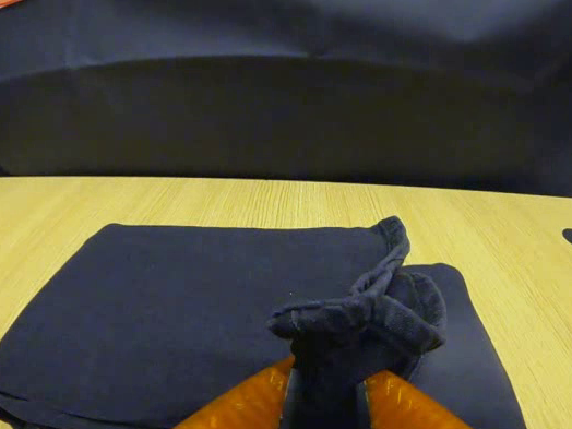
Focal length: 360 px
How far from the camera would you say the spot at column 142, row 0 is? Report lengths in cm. 32.9 centimetres.
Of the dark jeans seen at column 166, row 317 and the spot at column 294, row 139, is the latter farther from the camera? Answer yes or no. Yes.
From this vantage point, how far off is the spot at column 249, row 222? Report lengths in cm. 36.8 centimetres.
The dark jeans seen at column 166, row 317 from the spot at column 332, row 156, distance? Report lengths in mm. 323 millimetres.
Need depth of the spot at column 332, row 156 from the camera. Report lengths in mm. 454 millimetres.
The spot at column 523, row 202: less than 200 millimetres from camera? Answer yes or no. No.
